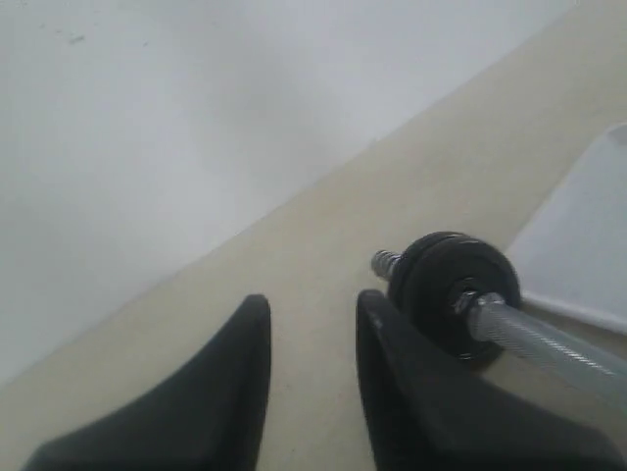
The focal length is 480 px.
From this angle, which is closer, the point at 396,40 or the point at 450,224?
the point at 450,224

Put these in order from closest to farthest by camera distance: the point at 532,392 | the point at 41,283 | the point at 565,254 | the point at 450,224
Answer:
1. the point at 532,392
2. the point at 565,254
3. the point at 450,224
4. the point at 41,283

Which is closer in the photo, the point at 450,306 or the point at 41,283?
the point at 450,306

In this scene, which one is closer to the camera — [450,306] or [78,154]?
[450,306]

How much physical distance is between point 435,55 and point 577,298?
48.4cm

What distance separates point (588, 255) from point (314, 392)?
0.233m

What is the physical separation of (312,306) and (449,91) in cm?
45.8

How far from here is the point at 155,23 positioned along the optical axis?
558 millimetres

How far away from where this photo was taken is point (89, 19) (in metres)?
0.527

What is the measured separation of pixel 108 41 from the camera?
21.38 inches

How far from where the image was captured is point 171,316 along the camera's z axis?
22.12 inches

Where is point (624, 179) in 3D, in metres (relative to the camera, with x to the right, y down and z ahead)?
(0.273, -0.030, 0.425)

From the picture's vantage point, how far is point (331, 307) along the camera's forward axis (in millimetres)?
451

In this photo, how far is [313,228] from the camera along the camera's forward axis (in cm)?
59.6

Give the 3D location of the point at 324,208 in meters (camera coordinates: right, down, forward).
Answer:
(0.017, -0.007, 0.626)

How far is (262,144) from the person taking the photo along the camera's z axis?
0.663 metres

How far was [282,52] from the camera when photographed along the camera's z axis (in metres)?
0.631

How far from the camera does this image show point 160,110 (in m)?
0.592

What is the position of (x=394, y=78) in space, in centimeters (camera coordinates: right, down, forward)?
(12.2, -19.9, 71.2)

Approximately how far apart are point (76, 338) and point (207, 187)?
0.249m

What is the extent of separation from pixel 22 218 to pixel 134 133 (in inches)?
6.29

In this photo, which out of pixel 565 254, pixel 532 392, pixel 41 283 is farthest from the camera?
pixel 41 283

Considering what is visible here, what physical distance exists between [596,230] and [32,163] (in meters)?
0.570
